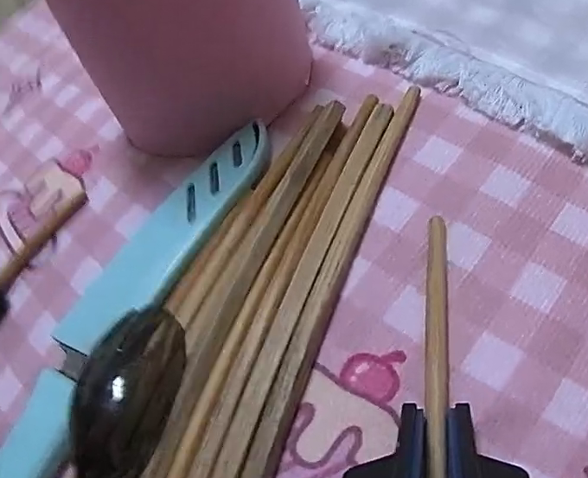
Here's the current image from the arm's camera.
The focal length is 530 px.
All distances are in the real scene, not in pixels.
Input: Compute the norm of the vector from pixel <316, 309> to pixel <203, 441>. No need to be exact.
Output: 47 millimetres
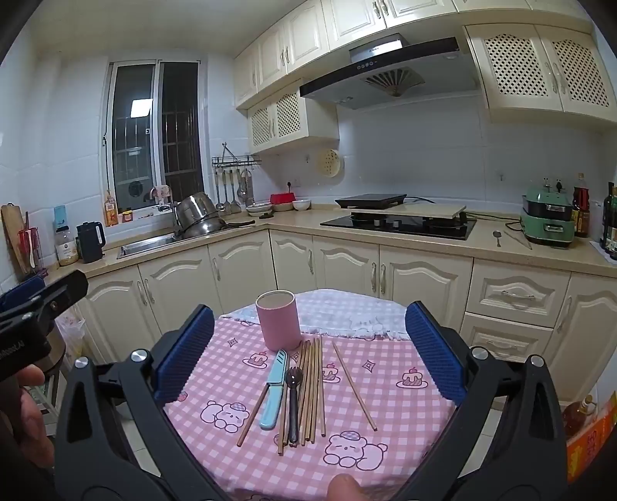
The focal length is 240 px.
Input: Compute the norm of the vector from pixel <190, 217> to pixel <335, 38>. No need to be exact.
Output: 1448 millimetres
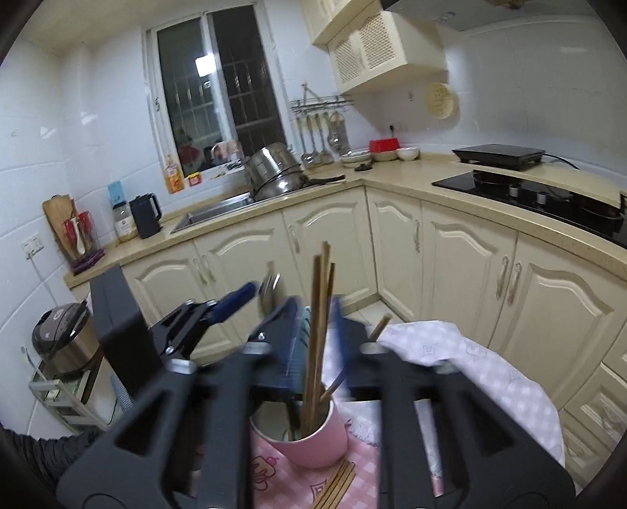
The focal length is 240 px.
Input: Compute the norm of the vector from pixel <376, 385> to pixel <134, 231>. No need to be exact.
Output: 1659 millimetres
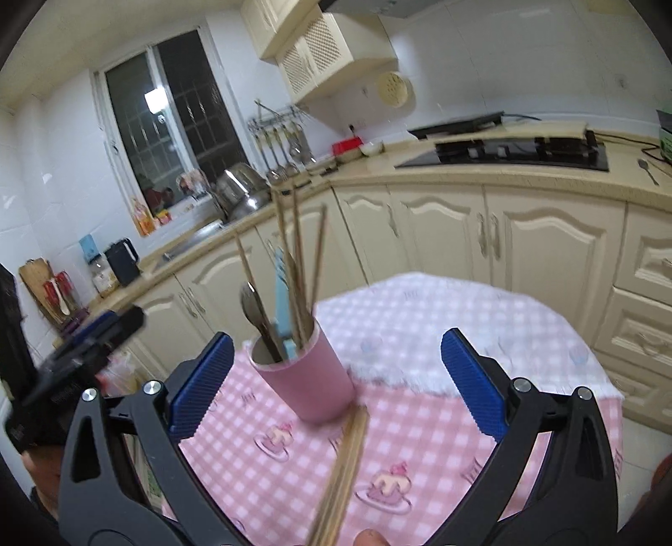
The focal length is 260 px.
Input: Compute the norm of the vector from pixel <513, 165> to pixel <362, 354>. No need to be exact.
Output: 619 millimetres
